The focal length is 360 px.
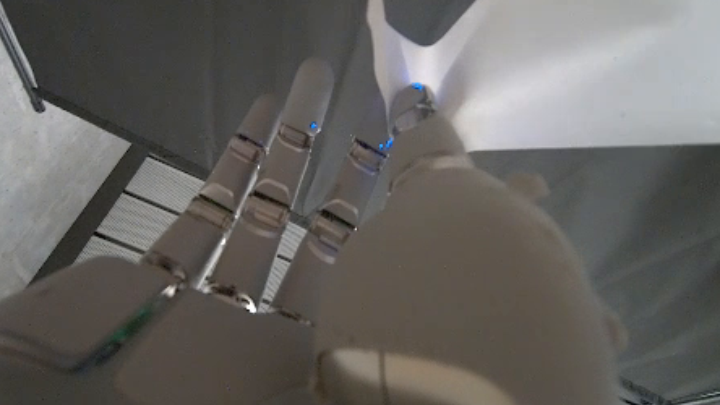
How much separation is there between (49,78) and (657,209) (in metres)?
1.051

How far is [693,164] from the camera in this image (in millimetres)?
507

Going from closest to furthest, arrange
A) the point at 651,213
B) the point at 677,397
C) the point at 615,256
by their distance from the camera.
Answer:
the point at 651,213 < the point at 615,256 < the point at 677,397

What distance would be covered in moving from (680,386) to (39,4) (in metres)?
1.449

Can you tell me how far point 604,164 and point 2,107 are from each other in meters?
1.162

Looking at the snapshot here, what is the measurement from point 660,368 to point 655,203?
50.6 cm

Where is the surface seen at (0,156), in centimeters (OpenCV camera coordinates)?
(-86.6, -10.5, 77.5)

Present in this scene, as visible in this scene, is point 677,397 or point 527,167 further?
point 677,397

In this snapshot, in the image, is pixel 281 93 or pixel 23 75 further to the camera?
pixel 23 75

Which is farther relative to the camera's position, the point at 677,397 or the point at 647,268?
the point at 677,397

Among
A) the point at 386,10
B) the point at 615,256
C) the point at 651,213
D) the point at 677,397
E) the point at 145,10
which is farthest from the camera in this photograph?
the point at 677,397

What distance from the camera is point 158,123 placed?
2.208ft

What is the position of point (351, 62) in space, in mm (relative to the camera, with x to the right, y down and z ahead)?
(-15, -172, 500)

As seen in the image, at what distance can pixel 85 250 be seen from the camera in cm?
116.8

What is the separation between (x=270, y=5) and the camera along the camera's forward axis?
0.472m

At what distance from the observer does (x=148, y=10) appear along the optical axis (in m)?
0.512

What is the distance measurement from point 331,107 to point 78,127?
96.8 cm

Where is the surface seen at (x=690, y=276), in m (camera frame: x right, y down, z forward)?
(0.519, 0.113, 0.641)

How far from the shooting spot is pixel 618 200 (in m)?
0.564

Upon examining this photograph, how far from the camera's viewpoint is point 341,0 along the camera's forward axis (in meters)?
0.451

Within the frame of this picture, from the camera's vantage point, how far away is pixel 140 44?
0.556 meters

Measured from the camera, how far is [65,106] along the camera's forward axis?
27.37 inches

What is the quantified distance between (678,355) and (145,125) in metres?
1.159
